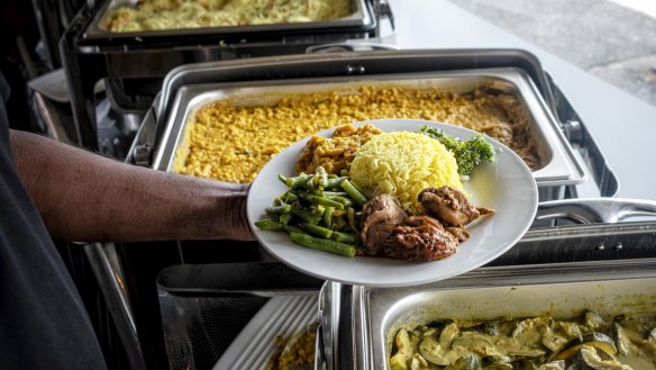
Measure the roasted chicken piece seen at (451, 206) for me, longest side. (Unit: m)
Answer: 0.068
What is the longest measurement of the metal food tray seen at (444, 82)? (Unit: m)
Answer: 0.510
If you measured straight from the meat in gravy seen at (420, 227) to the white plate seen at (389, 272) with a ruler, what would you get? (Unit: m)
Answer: 0.053
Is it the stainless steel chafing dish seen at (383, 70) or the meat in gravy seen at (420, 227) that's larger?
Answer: stainless steel chafing dish
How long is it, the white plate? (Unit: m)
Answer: 0.248
